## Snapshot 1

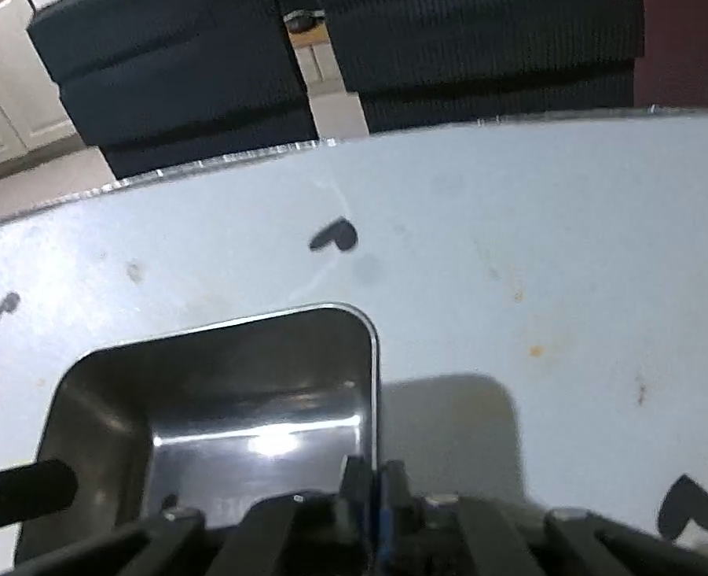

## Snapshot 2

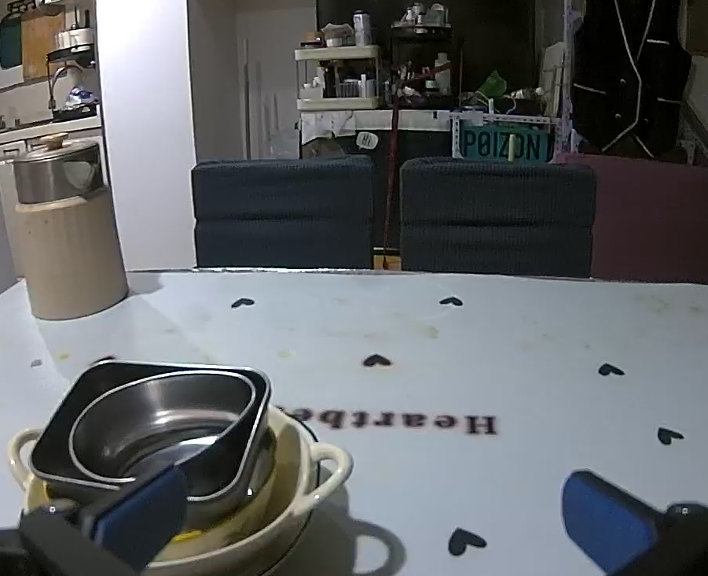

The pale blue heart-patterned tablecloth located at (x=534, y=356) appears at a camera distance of 591 mm.
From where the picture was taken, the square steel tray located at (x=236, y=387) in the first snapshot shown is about 195 mm away.
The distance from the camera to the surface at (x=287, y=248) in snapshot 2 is 1146 mm.
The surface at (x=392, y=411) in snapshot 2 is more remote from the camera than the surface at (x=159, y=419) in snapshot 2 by 150 mm.
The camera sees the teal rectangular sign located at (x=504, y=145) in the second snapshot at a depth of 2072 mm.
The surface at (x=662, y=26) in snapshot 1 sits 1317 mm from the camera.
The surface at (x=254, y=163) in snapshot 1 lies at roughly 415 mm from the camera.
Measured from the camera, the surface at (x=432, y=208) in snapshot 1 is 331 mm away.
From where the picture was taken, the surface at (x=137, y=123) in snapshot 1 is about 815 mm away.
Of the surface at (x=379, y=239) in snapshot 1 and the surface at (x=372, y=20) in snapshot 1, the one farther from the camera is the surface at (x=372, y=20) in snapshot 1.
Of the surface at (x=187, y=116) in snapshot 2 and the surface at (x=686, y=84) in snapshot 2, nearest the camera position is the surface at (x=686, y=84) in snapshot 2.
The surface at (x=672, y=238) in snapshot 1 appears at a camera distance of 271 mm.
